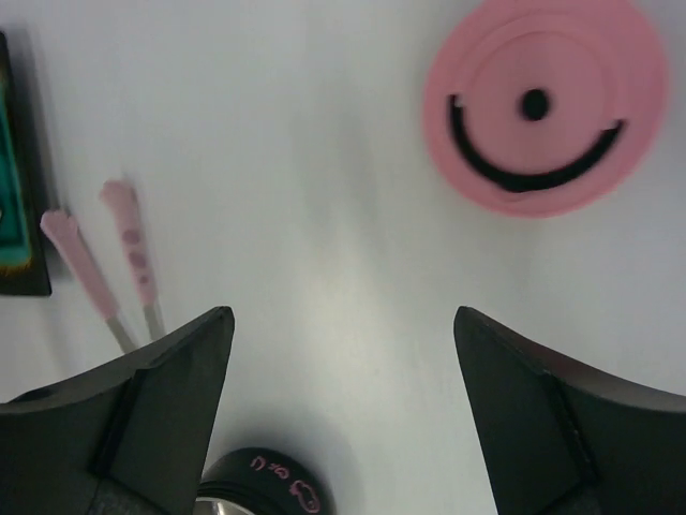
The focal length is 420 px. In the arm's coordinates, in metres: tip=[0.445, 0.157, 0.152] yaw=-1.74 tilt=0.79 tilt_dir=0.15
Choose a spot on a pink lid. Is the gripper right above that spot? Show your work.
Pink lid: pixel (547, 91)
Going straight down, the gripper lands at: (407, 265)
Gap right in the picture ~ 0.078 m
Gap up in the picture ~ 0.098 m
Picture right, in the arm's axes = (cos(yaw), sin(yaw)) = (cos(-1.74), sin(-1.74)) = (-0.168, -0.986)
Picture up, in the arm's axes = (-sin(yaw), cos(yaw)) = (0.986, -0.168)
Move = gap right * picture right + gap up * picture up = 0.078 * (-0.168, -0.986) + 0.098 * (0.986, -0.168) = (0.084, -0.093) m
New position = tip + move = (0.445, 0.157) + (0.084, -0.093) = (0.529, 0.064) m
Distance to move = sqrt(0.084**2 + (-0.093)**2) = 0.125 m
Lined up (within 0.02 m)? 0.125 >= 0.02, so no
